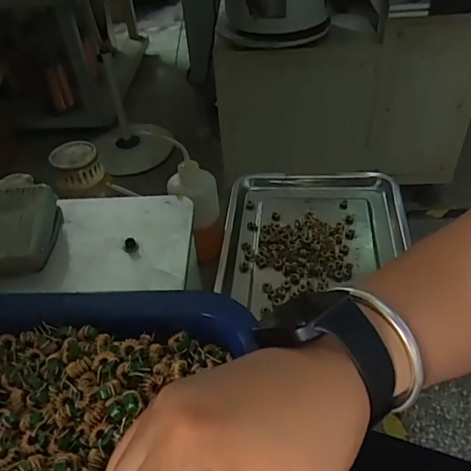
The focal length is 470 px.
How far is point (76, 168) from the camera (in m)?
0.607
